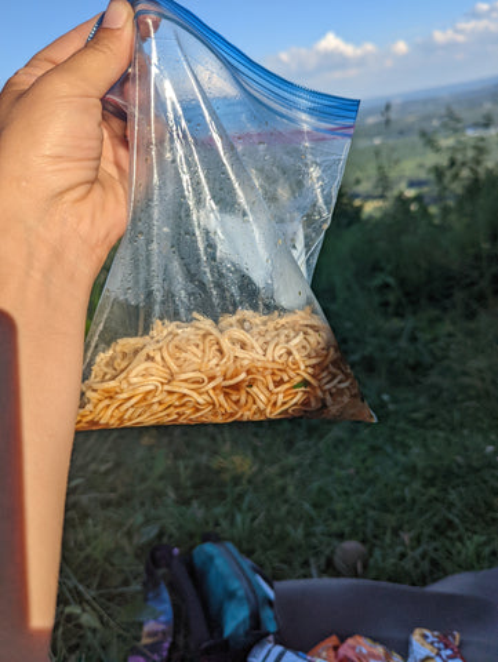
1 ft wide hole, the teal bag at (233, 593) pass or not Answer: yes
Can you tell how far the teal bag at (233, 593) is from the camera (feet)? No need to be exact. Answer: 6 ft
